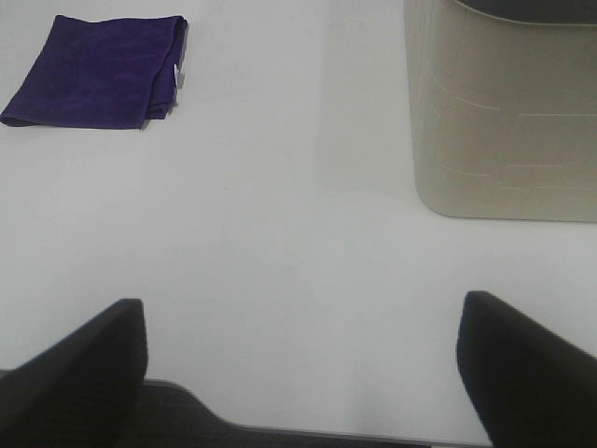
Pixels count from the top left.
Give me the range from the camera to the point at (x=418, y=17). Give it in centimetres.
Roughly 36.1 cm.
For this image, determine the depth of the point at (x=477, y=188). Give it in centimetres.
Looks like 34.9 cm.
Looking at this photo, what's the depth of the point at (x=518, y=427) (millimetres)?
About 94 mm from the camera.
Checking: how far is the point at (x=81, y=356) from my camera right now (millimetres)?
Around 88 mm.
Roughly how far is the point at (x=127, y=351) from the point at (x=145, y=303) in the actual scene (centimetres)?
Estimated: 27.0 cm.
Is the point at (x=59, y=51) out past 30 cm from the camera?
yes
